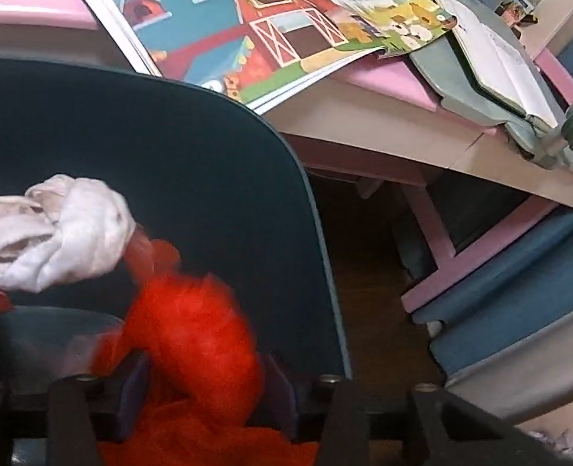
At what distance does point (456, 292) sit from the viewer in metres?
1.113

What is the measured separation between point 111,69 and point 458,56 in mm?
386

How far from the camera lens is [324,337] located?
0.604 ft

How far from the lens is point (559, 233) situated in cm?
87.7

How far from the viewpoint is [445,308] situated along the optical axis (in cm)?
114.8

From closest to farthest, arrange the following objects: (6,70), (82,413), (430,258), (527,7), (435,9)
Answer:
(82,413), (6,70), (435,9), (527,7), (430,258)

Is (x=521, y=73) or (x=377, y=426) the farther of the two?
(x=521, y=73)

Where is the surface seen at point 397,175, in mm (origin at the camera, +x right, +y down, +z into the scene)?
(317, -161, 1211)

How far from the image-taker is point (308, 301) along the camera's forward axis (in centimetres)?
19.8

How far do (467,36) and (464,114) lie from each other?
0.398 ft

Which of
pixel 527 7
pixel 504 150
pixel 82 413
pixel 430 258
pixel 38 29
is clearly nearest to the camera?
pixel 82 413

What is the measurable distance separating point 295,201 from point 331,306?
0.058 metres

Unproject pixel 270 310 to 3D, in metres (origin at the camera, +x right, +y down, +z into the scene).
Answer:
(-0.008, 0.040, 0.225)

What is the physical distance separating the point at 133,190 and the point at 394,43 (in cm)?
25.6

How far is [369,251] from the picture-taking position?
1293 millimetres

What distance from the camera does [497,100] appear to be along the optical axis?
1.433 feet

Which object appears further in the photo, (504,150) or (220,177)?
(504,150)

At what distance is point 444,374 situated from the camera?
1.181 meters

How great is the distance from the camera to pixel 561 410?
0.745 metres

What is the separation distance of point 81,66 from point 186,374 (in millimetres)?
152

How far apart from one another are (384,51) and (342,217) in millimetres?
996

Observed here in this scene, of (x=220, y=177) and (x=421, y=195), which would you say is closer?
(x=220, y=177)

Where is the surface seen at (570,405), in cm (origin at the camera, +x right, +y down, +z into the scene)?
(61.6, 33.9, 73.1)
